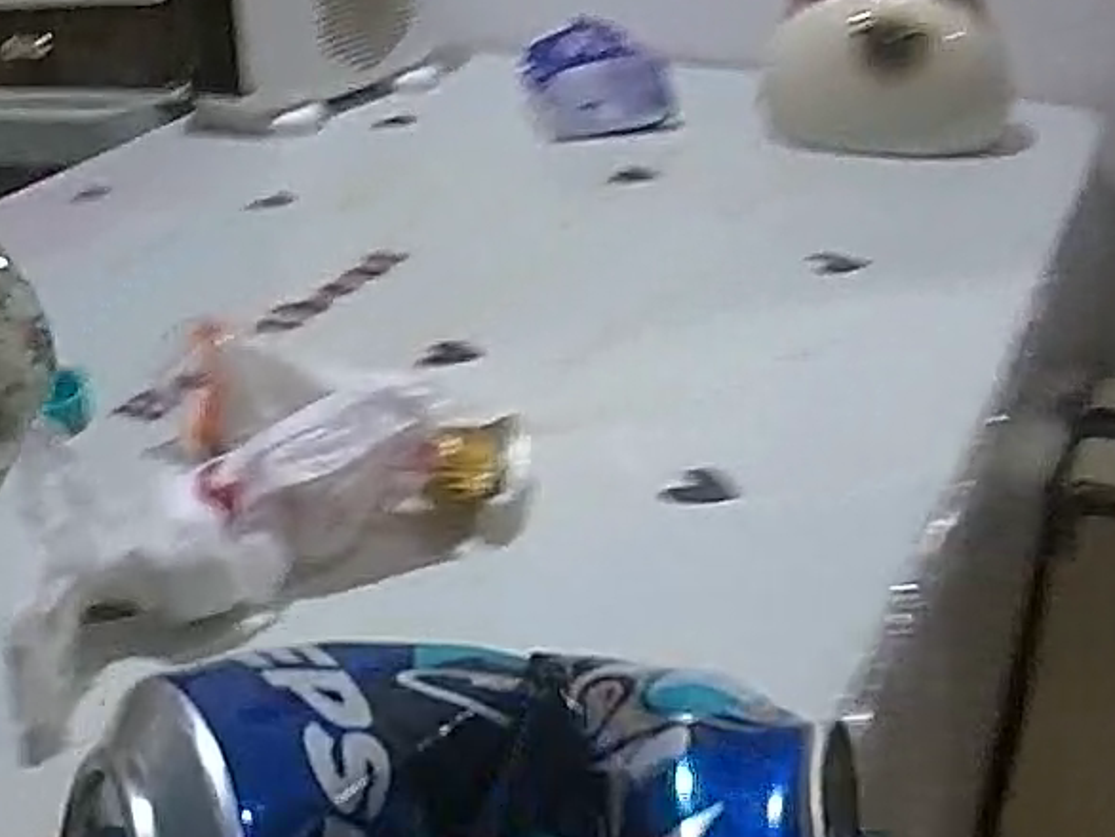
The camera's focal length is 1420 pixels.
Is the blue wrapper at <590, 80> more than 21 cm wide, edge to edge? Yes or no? no
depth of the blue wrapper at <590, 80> It's about 949 mm away.
